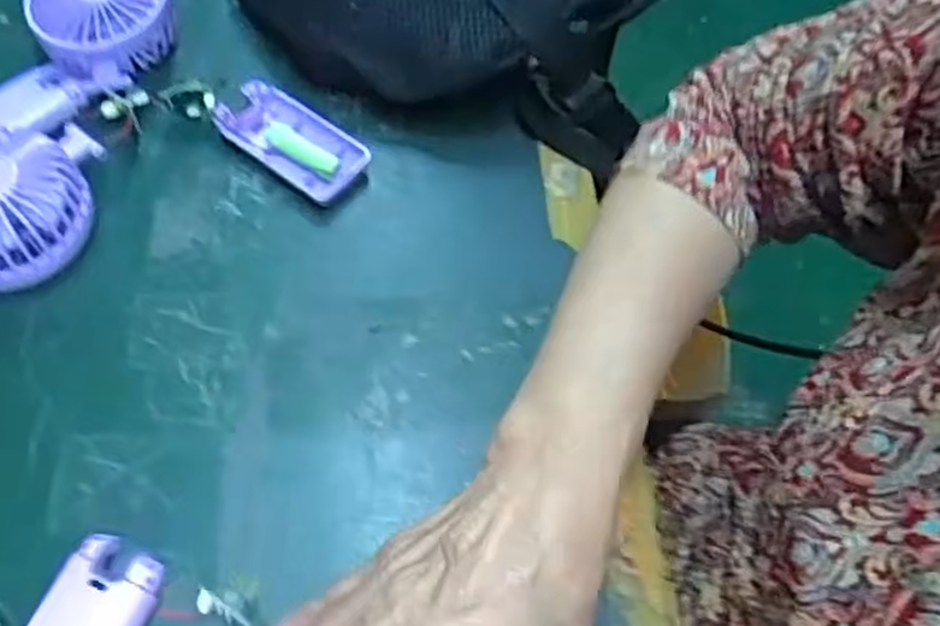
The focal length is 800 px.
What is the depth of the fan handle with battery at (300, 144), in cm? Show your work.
Endpoints: (215, 99), (346, 195)
Actual span: about 9.7 cm
Span in pixels = sqrt((346 - 215)^2 + (195 - 99)^2) = 162 px
Distance from the camera = focal length * actual span / span in pixels = 800 * 9.7 / 162 = 47.9 cm
